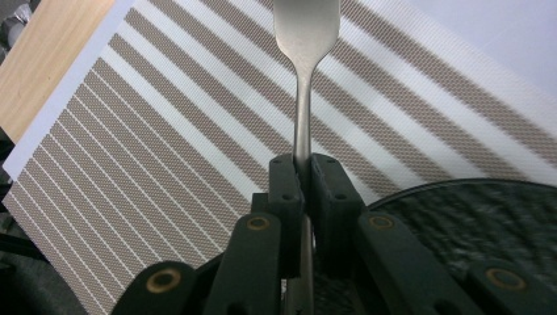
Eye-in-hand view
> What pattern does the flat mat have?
It has brown and white stripes of varying widths.
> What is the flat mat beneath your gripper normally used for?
It is normally laid on a table under dishes and cutlery to protect the surface.
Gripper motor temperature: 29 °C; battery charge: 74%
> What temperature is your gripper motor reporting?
29 °C
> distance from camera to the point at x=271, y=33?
0.19 m
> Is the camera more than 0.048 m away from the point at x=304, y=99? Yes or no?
yes
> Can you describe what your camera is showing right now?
My black gripper fingers are around the handle of a metal utensil above a striped mat, with a dark, round-edged object at the lower right.
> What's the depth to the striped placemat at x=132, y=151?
0.22 m
